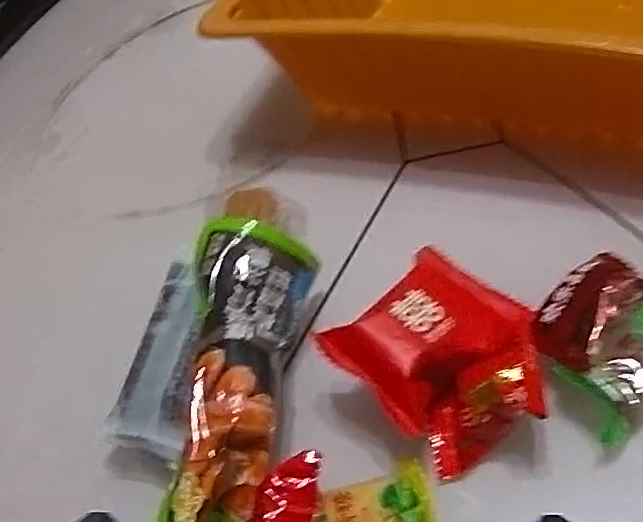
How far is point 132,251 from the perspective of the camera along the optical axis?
343 mm

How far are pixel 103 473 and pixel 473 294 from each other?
151 millimetres

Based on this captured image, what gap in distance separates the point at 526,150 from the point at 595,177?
0.113 feet

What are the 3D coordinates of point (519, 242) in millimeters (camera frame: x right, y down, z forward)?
(76, -8, 282)

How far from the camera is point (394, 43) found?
11.74 inches

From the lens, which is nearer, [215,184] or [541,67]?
[541,67]

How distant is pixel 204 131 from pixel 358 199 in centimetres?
11.1

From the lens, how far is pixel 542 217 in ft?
0.941

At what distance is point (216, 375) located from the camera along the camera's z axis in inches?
9.23

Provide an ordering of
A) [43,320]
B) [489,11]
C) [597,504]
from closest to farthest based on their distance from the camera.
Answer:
[597,504]
[43,320]
[489,11]

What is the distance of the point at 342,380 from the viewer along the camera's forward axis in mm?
264

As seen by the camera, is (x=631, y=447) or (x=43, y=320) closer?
(x=631, y=447)

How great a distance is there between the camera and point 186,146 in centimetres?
38.5

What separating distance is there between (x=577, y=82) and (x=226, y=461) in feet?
0.631

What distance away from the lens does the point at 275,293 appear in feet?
0.858

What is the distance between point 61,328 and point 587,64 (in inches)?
9.76

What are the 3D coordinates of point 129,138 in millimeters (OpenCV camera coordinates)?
(-107, -70, 409)

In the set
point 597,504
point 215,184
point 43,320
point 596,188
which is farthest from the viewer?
point 215,184

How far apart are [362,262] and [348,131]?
0.279 feet

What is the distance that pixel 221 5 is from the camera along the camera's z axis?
333 mm

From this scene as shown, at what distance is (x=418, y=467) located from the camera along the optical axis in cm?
21.9

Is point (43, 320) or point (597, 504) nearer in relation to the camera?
point (597, 504)

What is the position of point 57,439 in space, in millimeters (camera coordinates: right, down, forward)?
(-107, 70, 283)
